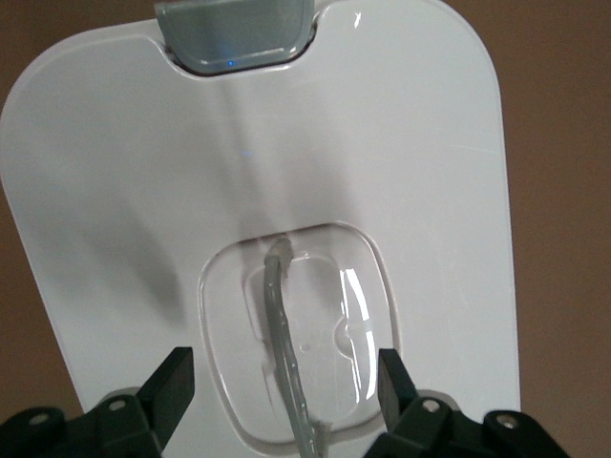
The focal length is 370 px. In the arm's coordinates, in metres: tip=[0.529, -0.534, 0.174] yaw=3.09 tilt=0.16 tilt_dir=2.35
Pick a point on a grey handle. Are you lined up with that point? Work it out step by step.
Grey handle: at (280, 316)
Going straight down, the gripper lands at: (282, 346)
Gap right in the picture ≈ 0.000 m
Gap up in the picture ≈ 0.017 m
Picture right, in the arm's axes = (cos(yaw), sin(yaw)) = (cos(3.09), sin(3.09)) = (-0.999, 0.052)
Picture up, in the arm's axes = (-sin(yaw), cos(yaw)) = (-0.052, -0.999)
Move = gap right × picture right + gap up × picture up = 0.000 × (-0.999, 0.052) + 0.017 × (-0.052, -0.999) = (-0.001, -0.017) m
Target = tip + move = (0.529, -0.534) + (-0.001, -0.017) = (0.528, -0.551) m
Length of the move = √((-0.001)² + (-0.017)²) = 0.017 m
Lined up (within 0.02 m)? 0.017 < 0.02, so yes
